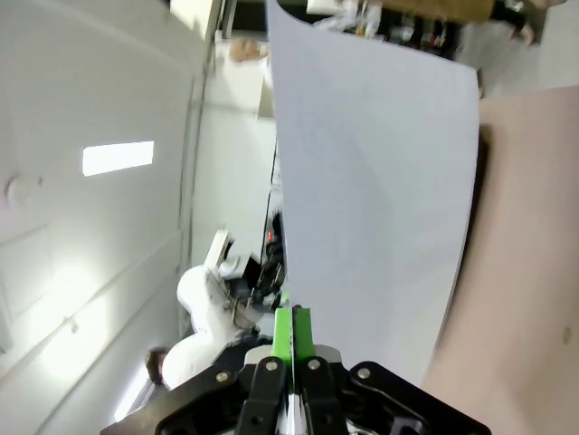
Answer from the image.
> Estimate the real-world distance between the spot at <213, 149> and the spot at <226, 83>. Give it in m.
0.94 m.
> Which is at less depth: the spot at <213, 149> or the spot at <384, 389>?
The spot at <384, 389>.
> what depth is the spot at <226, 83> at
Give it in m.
4.20 m.
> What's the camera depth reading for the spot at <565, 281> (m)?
0.24 m.
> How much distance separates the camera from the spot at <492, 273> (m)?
0.38 m.
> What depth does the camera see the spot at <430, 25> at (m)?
2.31 m.
